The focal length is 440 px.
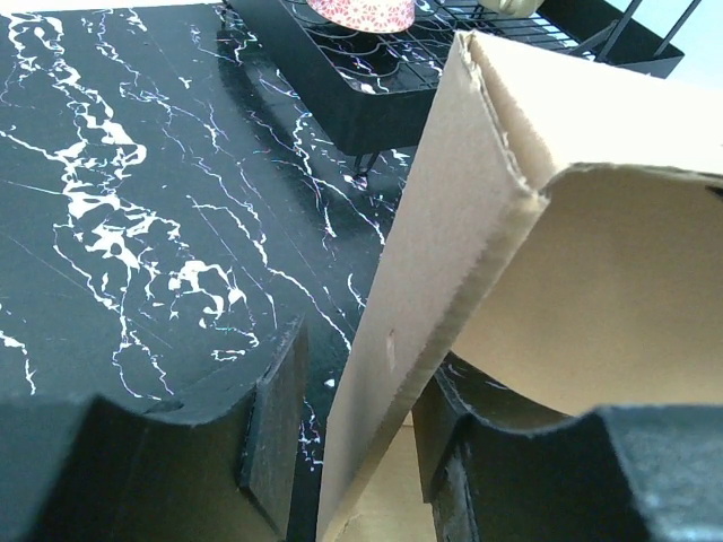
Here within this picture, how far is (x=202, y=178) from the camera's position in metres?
0.30

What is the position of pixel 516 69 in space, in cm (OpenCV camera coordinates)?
(2.8, -3.7, 7.9)

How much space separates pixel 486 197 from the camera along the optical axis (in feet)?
0.20

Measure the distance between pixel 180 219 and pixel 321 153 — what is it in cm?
12.2

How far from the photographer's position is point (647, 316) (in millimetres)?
170

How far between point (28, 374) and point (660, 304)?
272 mm

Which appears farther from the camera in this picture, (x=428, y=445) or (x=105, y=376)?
(x=105, y=376)

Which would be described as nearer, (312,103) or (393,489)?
(393,489)

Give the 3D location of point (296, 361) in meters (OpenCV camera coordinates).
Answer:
(-0.018, 0.024, 0.121)

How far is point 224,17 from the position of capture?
43.7cm

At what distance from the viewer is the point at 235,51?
40.5 centimetres

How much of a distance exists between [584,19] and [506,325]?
524 mm

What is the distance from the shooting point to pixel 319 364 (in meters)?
0.23

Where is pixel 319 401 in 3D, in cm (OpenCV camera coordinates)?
(-2.2, 6.4, 22.3)

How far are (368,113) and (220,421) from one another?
0.839 ft

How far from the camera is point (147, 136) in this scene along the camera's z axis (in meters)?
0.31

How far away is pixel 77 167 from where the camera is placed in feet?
0.92

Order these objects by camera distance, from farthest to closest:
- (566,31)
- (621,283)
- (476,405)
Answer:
(566,31) → (621,283) → (476,405)

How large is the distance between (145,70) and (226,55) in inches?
2.91

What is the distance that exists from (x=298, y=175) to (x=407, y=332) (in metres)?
0.25

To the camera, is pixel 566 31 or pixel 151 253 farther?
pixel 566 31

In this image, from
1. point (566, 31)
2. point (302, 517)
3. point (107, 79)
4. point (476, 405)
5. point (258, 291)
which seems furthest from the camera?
point (566, 31)

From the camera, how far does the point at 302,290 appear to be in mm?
262
